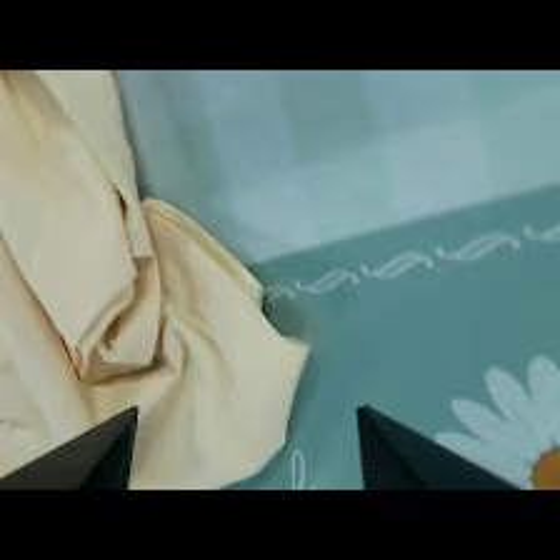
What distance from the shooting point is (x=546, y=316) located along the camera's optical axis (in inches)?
9.84

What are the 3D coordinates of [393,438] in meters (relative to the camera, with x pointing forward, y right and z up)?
(0.165, 0.043, -0.037)

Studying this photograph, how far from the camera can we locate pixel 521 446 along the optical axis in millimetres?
267

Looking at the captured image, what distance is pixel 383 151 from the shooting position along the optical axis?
10.51 inches

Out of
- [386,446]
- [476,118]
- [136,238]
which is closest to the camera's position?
[386,446]

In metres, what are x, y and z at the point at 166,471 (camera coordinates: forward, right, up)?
(0.385, -0.052, -0.108)

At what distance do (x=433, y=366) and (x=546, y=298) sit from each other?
5.9 centimetres

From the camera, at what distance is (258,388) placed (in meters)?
0.332

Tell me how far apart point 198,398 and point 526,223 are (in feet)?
0.684

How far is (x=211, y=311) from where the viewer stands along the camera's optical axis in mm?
336

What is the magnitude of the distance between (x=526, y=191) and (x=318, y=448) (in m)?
0.170

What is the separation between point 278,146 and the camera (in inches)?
11.46

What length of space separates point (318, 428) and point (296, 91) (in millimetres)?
179

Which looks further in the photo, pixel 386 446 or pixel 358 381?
pixel 358 381

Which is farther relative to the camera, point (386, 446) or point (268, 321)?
point (268, 321)

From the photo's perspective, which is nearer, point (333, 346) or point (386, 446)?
point (386, 446)

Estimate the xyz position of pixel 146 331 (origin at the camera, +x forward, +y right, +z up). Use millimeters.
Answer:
(358, -61, -13)

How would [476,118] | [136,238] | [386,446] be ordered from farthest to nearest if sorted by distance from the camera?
[136,238] → [476,118] → [386,446]

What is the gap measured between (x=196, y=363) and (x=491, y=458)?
0.170 meters

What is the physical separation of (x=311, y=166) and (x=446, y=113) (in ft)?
0.217

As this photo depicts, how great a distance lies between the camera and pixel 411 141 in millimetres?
260

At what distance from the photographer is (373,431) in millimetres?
177

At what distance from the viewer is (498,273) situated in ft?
0.838
